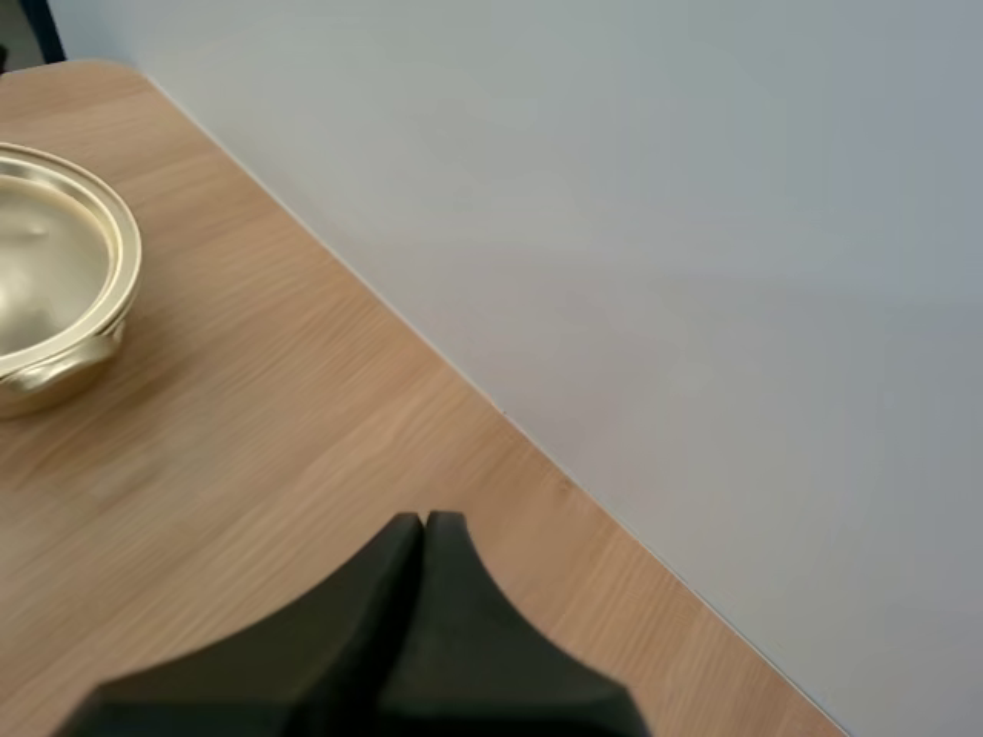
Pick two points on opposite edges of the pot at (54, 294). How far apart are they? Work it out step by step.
Physical size ≈ 14.5 cm
Edge pixels: (71, 163), (71, 395)
Size in pixels = 395 − 163 = 232 px
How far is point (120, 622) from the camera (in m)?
0.317
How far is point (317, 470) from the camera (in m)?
0.395
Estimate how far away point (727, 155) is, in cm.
25.0
